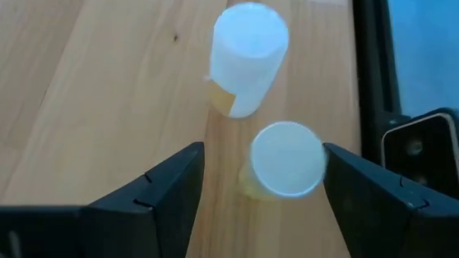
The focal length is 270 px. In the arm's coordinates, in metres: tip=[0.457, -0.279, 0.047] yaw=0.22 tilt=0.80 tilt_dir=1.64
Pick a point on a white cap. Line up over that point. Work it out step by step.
White cap: pixel (287, 154)
Spot straight below the gripper: (262, 159)
Offset right in the picture ≈ 0.004 m
Offset up in the picture ≈ -0.003 m
Picture right, in the arm's axes = (cos(yaw), sin(yaw)) = (cos(0.22), sin(0.22)) = (0.976, 0.218)
Picture up, in the arm's axes = (-sin(yaw), cos(yaw)) = (-0.218, 0.976)
Move = offset right × picture right + offset up × picture up = 0.004 × (0.976, 0.218) + (-0.003) × (-0.218, 0.976) = (0.005, -0.002) m
Target = tip + move = (0.457, -0.279) + (0.005, -0.002) = (0.462, -0.281) m
Length of the move = √(0.005² + (-0.002)²) = 0.005 m
Lined up to begin with (within 0.02 m)? 0.005 < 0.02, so yes
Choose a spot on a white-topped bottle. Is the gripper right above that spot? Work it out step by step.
White-topped bottle: pixel (250, 29)
Spot straight below the gripper: (262, 159)
Offset right in the picture ≈ -0.008 m
Offset up in the picture ≈ 0.050 m
Picture right, in the arm's axes = (cos(yaw), sin(yaw)) = (cos(0.22), sin(0.22)) = (0.976, 0.218)
Picture up, in the arm's axes = (-sin(yaw), cos(yaw)) = (-0.218, 0.976)
Move = offset right × picture right + offset up × picture up = -0.008 × (0.976, 0.218) + 0.050 × (-0.218, 0.976) = (-0.019, 0.047) m
Target = tip + move = (0.457, -0.279) + (-0.019, 0.047) = (0.438, -0.232) m
Length of the move = √((-0.019)² + 0.047²) = 0.051 m
Lined up (within 0.02 m)? 0.051 ≥ 0.02, so no
